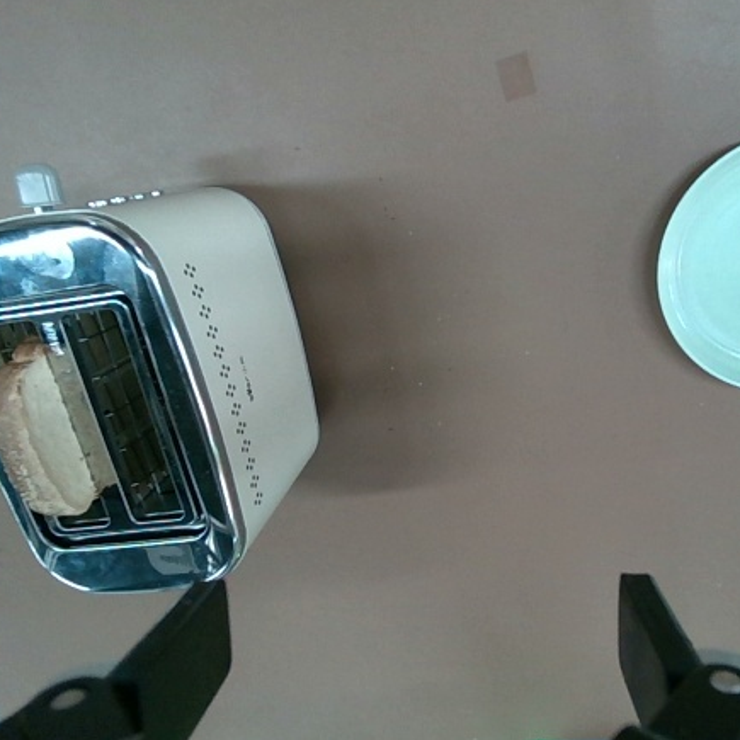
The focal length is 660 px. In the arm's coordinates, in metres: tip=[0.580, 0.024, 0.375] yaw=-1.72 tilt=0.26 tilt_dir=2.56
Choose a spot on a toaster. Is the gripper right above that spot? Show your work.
Toaster: pixel (244, 352)
Spot straight below the gripper: (508, 265)
Offset right in the picture ≈ -0.171 m
Offset up in the picture ≈ -0.033 m
Picture right, in the arm's axes = (cos(yaw), sin(yaw)) = (cos(-1.72), sin(-1.72)) = (-0.149, -0.989)
Picture up, in the arm's axes = (-sin(yaw), cos(yaw)) = (0.989, -0.149)
Move = offset right · picture right + offset up · picture up = -0.171 · (-0.149, -0.989) + (-0.033) · (0.989, -0.149) = (-0.007, 0.174) m
New position = tip + move = (0.580, 0.024) + (-0.007, 0.174) = (0.573, 0.198) m
Length of the move = √((-0.007)² + 0.174²) = 0.174 m
Lined up (within 0.02 m)? 0.174 ≥ 0.02, so no
